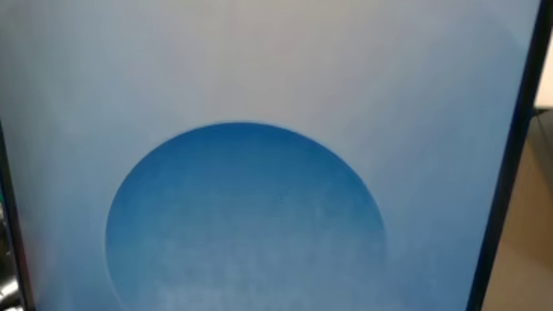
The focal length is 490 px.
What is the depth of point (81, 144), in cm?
7.2
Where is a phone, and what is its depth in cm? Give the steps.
Position in the image: (256, 96)
Edge pixels: (8, 212), (503, 212)
Size in the image = 503 - 8 = 495 px
Physical size ≈ 7.6 cm
Distance from the camera = focal length × physical size / size in the image = 490 × 7.6 / 495 = 7.5 cm
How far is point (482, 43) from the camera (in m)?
0.065
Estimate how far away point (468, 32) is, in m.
0.065
